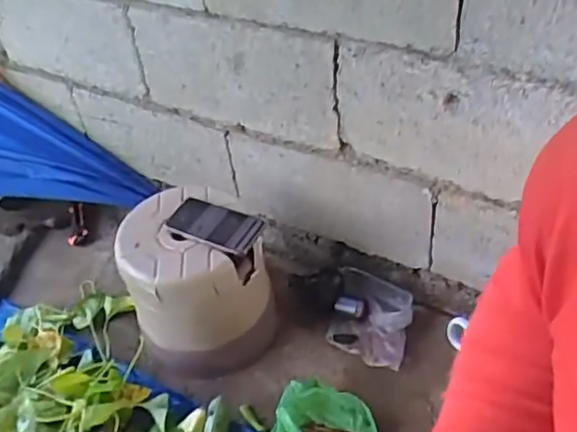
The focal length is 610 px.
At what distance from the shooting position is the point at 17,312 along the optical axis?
1.21 meters

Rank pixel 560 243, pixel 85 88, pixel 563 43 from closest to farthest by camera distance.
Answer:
pixel 560 243, pixel 563 43, pixel 85 88

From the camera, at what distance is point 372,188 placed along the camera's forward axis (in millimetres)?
1060

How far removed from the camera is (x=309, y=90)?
39.46 inches

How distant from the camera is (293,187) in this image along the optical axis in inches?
46.00

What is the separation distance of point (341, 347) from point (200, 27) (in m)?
0.61

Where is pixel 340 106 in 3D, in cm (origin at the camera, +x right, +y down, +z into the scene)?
(8.6, -17.9, 99.5)

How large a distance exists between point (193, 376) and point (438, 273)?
47.4 cm

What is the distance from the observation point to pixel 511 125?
83.3 centimetres

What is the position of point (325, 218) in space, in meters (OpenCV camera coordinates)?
(0.071, 0.004, 1.177)

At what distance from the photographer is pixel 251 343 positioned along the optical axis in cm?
110.0

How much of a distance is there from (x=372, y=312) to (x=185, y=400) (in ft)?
1.20

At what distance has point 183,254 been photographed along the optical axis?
3.218 feet

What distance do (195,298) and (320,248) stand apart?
339 millimetres

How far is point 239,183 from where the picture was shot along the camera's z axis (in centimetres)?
122.7

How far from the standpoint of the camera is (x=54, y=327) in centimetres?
117.4

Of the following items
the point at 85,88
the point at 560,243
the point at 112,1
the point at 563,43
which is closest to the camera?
the point at 560,243

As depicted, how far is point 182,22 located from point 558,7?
1.950 feet

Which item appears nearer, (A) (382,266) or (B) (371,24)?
(B) (371,24)

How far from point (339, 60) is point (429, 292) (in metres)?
0.47

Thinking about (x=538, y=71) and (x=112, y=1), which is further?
(x=112, y=1)

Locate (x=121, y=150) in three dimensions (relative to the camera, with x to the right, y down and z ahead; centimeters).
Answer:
(-37.3, -14.7, 138.1)

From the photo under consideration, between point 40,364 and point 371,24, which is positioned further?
point 40,364
